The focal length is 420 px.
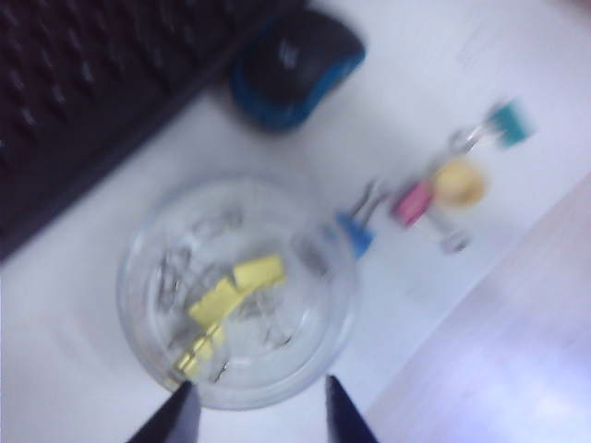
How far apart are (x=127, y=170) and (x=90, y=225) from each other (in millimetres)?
37

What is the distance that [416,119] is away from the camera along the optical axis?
275mm

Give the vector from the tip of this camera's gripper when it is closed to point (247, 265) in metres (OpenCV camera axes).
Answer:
(-0.021, -0.015, 0.131)

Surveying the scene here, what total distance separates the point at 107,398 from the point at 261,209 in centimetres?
12.5

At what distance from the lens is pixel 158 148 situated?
0.814ft

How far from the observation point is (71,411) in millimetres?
206

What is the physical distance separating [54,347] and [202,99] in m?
0.160

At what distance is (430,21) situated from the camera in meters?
0.299

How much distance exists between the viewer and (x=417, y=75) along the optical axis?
0.934 feet

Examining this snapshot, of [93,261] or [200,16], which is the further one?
[200,16]

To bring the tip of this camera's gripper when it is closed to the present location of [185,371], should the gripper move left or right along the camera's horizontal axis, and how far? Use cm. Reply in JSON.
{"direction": "left", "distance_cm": 5.1}

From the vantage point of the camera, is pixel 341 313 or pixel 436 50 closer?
pixel 341 313

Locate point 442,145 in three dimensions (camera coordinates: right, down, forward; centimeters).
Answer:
(9.0, -5.0, 27.1)

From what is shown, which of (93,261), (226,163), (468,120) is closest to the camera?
(93,261)

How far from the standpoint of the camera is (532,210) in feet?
0.875

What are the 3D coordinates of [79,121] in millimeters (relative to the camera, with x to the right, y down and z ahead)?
(-120, -54, 226)

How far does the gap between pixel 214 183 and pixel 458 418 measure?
0.731 ft

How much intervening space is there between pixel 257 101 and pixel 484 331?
0.728ft

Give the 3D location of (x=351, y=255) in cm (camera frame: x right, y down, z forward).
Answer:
(2.8, 1.9, 24.4)

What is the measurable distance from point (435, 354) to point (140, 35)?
0.905ft

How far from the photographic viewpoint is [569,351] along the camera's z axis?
0.304 m

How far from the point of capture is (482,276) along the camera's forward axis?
0.823ft

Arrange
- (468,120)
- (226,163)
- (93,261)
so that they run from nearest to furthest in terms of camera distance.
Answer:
1. (93,261)
2. (226,163)
3. (468,120)

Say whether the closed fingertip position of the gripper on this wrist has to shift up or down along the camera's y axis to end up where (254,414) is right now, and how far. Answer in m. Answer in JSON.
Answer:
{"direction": "down", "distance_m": 0.061}

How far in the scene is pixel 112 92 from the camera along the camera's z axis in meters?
0.232

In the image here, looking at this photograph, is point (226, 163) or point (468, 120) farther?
point (468, 120)

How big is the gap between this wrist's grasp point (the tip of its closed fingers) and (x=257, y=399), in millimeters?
134
